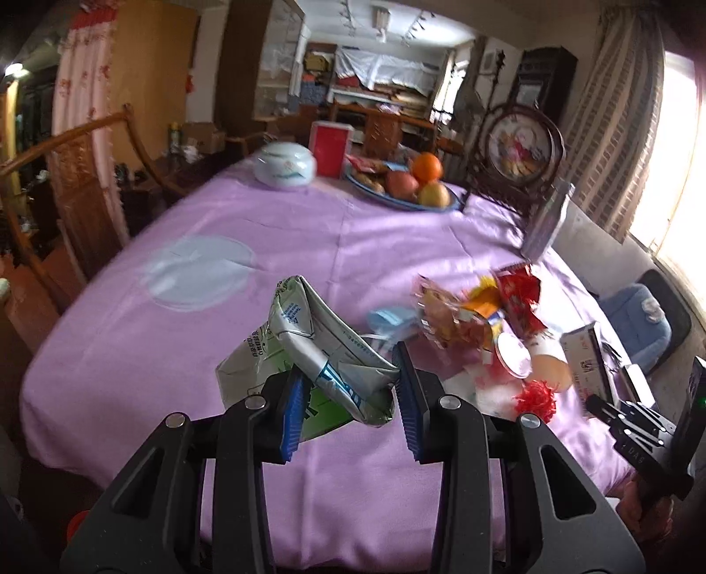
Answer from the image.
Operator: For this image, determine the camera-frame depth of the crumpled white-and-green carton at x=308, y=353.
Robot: 10.0 centimeters
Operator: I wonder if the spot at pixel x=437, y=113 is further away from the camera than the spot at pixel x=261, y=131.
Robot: Yes
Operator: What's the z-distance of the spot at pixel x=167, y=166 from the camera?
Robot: 160.7 centimeters
